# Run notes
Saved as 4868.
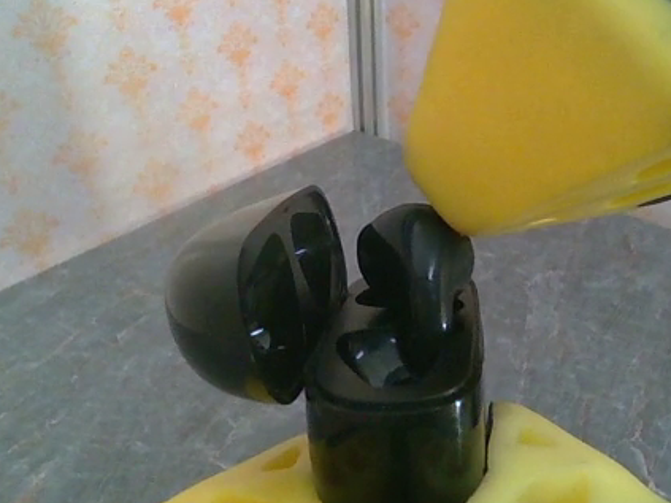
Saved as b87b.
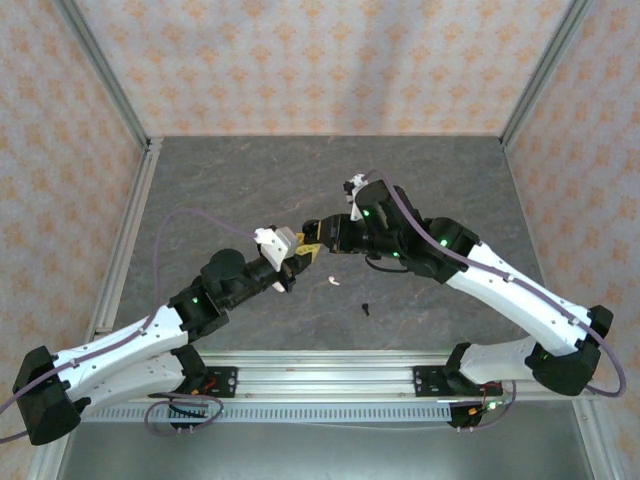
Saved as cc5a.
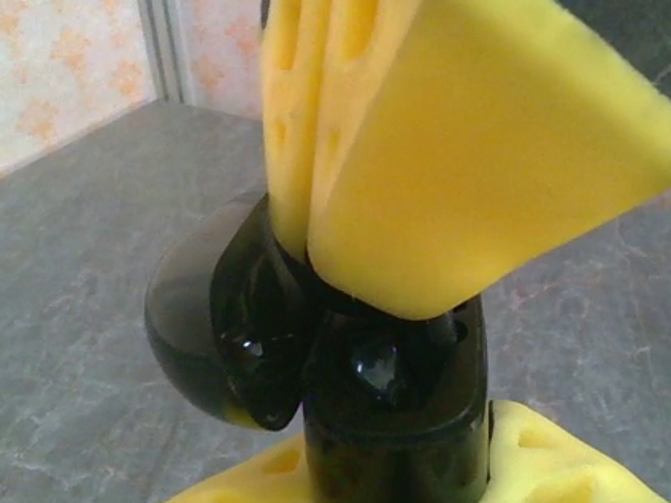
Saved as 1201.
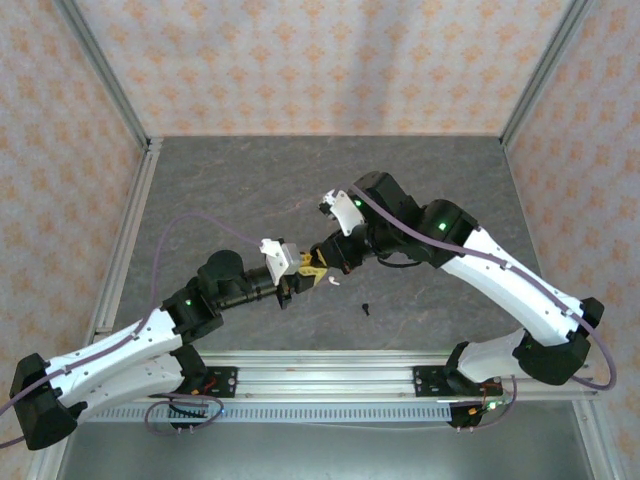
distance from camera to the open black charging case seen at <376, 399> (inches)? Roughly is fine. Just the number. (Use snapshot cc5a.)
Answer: 3
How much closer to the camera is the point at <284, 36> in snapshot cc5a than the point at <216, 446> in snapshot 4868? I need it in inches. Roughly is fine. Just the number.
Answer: 14
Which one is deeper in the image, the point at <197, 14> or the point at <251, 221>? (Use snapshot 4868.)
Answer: point at <197, 14>
